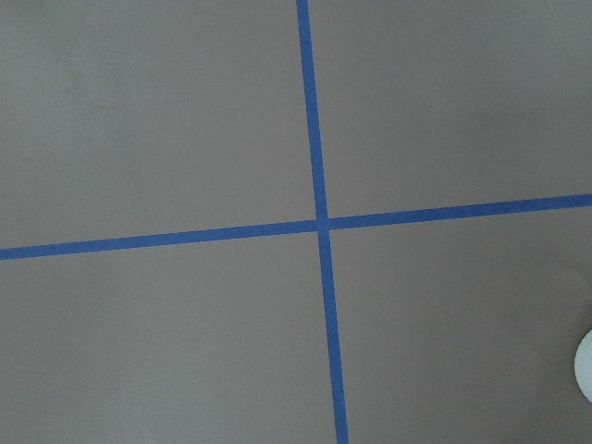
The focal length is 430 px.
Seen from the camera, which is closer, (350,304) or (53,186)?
(350,304)

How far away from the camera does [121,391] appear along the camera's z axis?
1.235ft

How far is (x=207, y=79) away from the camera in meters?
0.38

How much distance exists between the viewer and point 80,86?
0.39 meters

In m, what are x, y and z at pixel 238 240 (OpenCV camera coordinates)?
(-0.050, 0.014, 0.370)

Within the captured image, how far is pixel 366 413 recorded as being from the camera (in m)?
0.36

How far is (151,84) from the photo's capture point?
380 millimetres

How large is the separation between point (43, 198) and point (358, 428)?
0.34 m

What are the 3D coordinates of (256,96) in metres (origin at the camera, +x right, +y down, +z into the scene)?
(-0.034, -0.110, 0.371)

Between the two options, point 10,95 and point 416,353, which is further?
point 10,95

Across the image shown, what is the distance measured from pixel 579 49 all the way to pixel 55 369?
52.2 centimetres

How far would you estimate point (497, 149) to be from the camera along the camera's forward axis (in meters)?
0.35

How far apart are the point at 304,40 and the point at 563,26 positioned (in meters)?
0.21

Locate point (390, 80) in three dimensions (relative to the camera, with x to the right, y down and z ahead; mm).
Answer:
(79, -120, 361)

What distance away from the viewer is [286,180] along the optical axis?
36.7cm

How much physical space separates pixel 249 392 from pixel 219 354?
0.04m

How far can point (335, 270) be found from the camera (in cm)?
36.2

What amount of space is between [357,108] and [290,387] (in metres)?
0.24

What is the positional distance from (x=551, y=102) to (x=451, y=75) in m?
0.08

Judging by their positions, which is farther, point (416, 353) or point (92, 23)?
point (92, 23)

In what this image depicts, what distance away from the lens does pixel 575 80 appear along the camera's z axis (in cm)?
34.7
